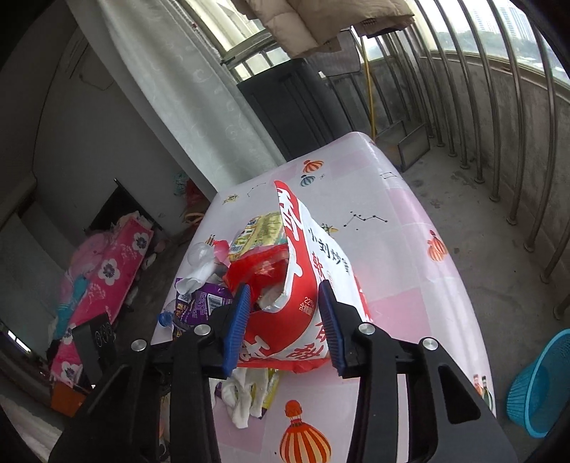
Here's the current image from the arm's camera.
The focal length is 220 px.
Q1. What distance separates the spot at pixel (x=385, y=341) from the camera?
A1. 6.7 cm.

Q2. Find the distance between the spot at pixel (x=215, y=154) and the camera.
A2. 88.4 cm.

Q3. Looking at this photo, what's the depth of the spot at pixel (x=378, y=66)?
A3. 108.2 cm.

